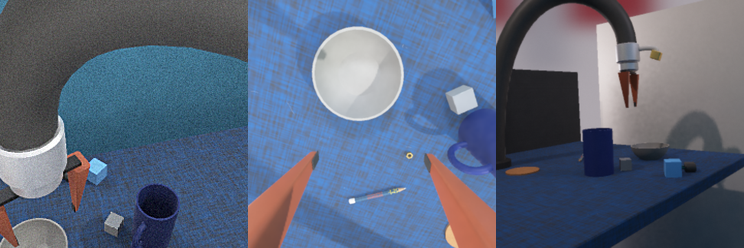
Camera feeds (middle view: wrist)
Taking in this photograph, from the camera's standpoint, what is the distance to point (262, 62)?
0.271 metres

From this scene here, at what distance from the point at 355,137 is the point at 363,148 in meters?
0.023

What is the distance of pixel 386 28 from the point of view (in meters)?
0.258

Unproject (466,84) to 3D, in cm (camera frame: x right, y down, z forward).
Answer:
(13.8, -5.8, 28.4)

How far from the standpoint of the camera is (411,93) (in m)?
0.288

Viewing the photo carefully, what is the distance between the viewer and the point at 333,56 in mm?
255

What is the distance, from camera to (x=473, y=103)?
0.867ft

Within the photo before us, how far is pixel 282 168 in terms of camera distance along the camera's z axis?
33.0 cm

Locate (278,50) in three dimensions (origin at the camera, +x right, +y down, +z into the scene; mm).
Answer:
(-131, -103, 266)

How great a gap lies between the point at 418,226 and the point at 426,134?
0.195 meters

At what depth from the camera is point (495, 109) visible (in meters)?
0.297

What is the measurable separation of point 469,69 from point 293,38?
25.3 cm

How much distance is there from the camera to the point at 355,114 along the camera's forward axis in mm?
266

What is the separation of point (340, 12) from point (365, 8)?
3.4 centimetres

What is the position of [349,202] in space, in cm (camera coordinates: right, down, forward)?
(-4.3, 14.6, 35.5)

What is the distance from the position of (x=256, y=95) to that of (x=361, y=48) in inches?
6.85

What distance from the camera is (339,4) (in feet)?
0.813
